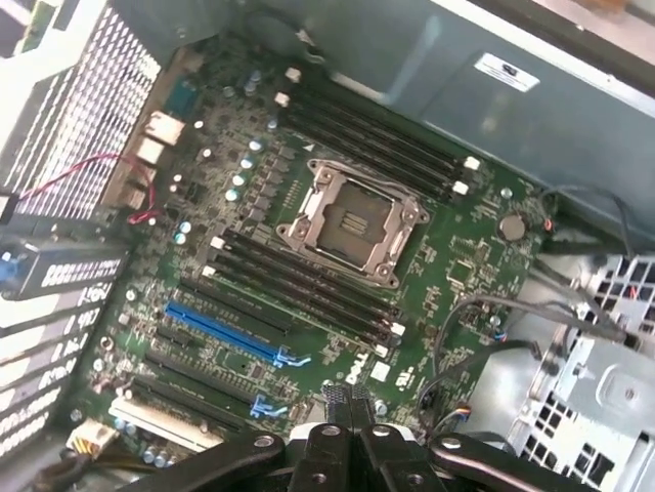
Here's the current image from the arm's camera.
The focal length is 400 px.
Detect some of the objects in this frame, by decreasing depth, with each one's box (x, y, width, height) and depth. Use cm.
- metal CPU socket: [277, 160, 152, 128]; 31.4 cm
- black RAM slot: [281, 108, 170, 95]; 31.3 cm
- black RAM slot: [293, 76, 168, 97]; 31.2 cm
- black RAM slot: [292, 90, 170, 94]; 31.2 cm
- black cable: [465, 432, 53, 25]; 31.1 cm
- green motherboard: [64, 38, 479, 401]; 31.0 cm
- black RAM slot: [230, 247, 154, 77]; 30.8 cm
- black cable: [417, 340, 124, 93]; 30.7 cm
- red wire: [19, 153, 140, 71]; 30.2 cm
- blue PCIe slot: [165, 301, 145, 66]; 30.2 cm
- black RAM slot: [178, 278, 113, 58]; 30.0 cm
- black RAM slot: [132, 375, 112, 58]; 30.0 cm
- black RAM slot: [156, 326, 37, 21]; 30.0 cm
- black RAM slot: [144, 350, 112, 58]; 29.8 cm
- white expansion slot: [108, 398, 116, 54]; 29.8 cm
- black cable: [537, 184, 99, 76]; 29.0 cm

